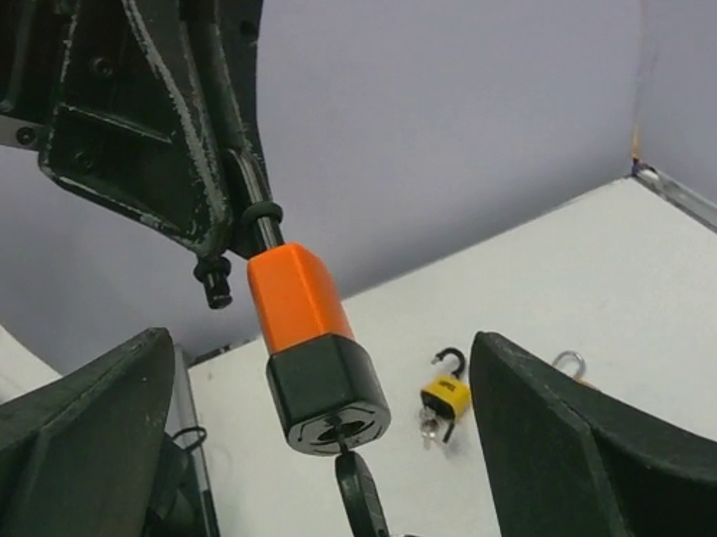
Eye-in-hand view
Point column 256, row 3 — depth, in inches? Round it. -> About 8 in
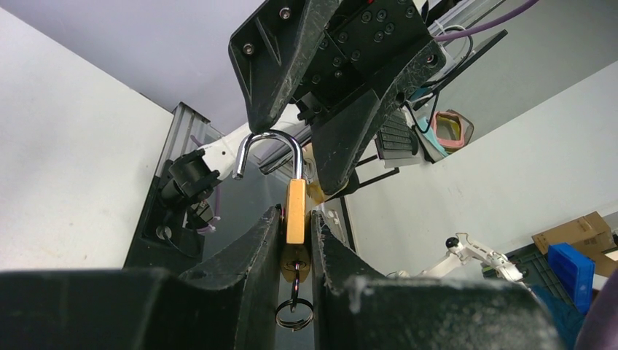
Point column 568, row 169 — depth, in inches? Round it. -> About 79 in
